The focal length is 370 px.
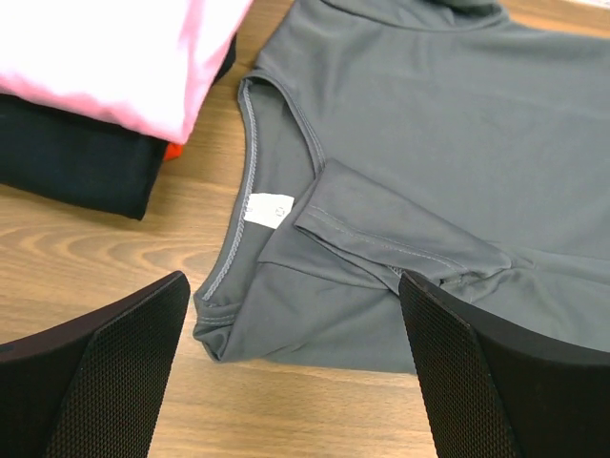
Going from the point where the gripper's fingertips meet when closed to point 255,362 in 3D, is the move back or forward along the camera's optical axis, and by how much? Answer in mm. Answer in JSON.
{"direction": "forward", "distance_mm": 93}

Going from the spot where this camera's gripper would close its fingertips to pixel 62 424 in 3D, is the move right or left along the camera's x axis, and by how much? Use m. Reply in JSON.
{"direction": "left", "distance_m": 0.043}

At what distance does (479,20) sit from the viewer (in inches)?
13.28

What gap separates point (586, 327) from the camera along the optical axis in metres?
0.270

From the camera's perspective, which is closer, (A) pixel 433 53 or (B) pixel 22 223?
(B) pixel 22 223

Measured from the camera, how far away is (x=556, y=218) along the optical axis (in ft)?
0.966

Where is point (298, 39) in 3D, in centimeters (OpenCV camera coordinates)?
(-0.7, -16.3, 31.2)

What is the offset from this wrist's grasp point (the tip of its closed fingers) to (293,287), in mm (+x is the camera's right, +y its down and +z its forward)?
(-3, 17, 101)

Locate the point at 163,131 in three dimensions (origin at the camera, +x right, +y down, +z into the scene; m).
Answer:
(-0.081, -0.058, 0.210)

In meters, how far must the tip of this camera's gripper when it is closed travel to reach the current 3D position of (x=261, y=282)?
0.096

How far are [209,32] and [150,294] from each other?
0.595 ft

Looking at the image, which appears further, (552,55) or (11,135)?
(552,55)

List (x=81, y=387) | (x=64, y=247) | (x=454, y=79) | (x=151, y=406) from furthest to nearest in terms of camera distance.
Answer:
1. (x=454, y=79)
2. (x=64, y=247)
3. (x=151, y=406)
4. (x=81, y=387)

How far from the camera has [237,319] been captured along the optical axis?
233mm

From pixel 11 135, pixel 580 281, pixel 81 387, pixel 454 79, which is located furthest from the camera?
pixel 454 79

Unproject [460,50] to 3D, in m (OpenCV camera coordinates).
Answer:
(0.137, -0.164, 0.331)

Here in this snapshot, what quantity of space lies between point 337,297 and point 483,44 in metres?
0.268

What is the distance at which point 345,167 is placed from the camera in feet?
0.928

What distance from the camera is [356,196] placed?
0.276 m

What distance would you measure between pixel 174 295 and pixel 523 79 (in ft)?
1.145

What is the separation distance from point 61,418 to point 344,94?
0.937 feet

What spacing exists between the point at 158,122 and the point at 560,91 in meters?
0.341

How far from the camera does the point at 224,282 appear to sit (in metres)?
0.253

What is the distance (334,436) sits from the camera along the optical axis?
23.5 centimetres

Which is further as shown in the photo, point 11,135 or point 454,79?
point 454,79

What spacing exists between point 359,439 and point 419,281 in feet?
0.510

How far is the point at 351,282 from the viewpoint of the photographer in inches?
10.26
